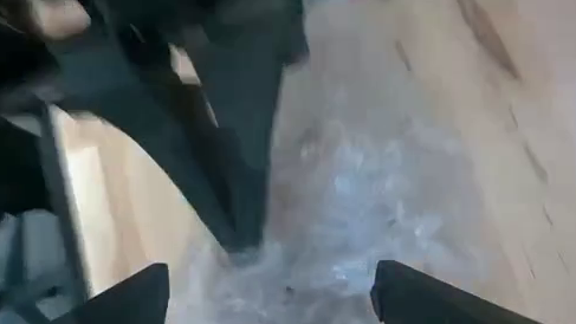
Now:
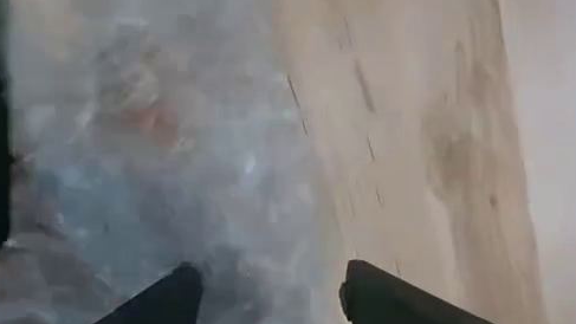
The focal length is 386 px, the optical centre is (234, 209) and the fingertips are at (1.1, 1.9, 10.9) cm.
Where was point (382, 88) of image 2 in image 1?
[553, 161]
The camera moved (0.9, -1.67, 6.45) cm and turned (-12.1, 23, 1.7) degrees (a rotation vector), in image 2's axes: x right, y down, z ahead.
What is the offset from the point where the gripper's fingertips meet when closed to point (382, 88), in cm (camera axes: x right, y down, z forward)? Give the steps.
Same point in image 1: (553, 161)
Lens distortion: small, but there's too little parallax to triangulate reliably
Depth ~ 16.4 cm
Right of the camera = (x - centre x) * depth / focal length = (382 - 234) * 16.4 / 386 = 6.3 cm
Down from the camera = (y - centre y) * depth / focal length = (88 - 209) * 16.4 / 386 = -5.1 cm
Offset = (right, down, depth) - fingertips = (6.3, -5.1, 16.4) - (1.1, 1.9, 10.9) = (5.2, -7.0, 5.5) cm
Is that point where the fingertips would close? no
